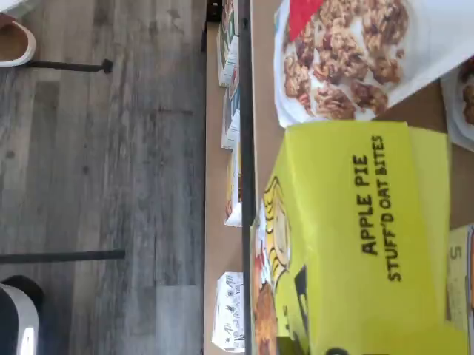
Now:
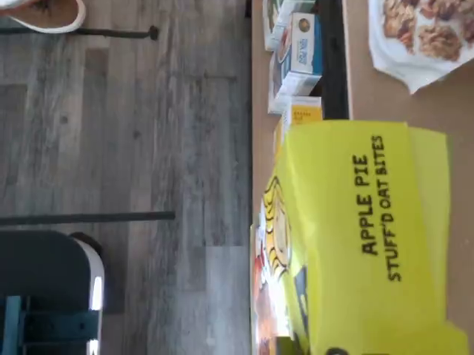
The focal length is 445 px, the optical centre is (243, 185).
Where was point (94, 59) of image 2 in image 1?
[44, 92]
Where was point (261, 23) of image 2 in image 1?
[215, 58]
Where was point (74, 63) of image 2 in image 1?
[23, 96]
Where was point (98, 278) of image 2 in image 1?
[30, 328]
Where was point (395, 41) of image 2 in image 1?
[295, 101]
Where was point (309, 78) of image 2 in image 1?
hidden
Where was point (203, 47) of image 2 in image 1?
[158, 81]
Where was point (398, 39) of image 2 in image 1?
[297, 99]
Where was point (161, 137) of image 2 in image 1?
[112, 173]
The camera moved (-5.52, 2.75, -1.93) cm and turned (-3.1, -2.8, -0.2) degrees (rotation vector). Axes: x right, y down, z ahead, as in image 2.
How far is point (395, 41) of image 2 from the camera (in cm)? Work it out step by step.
Match in image 1: (295, 101)
Lens distortion: small
With the camera's turn undone = (295, 101) rotated by (3.1, 2.8, 0.2) degrees = (318, 75)
Disparity in x = 318 - 395 = -77 px
Pixels from centre = 318 - 243 = 75 px
Depth = (focal length * move right - pixels from centre * move ahead) / disparity = (445 * (-5.52) - 75 * (-1.93)) / (-77) = (-2456.4 - (-144.75)) / (-77) = -2311.65 / (-77) = 30.0 cm
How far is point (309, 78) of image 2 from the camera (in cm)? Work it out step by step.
Match in image 1: hidden, so can't triangulate
Estimated depth ≈ 83.6 cm
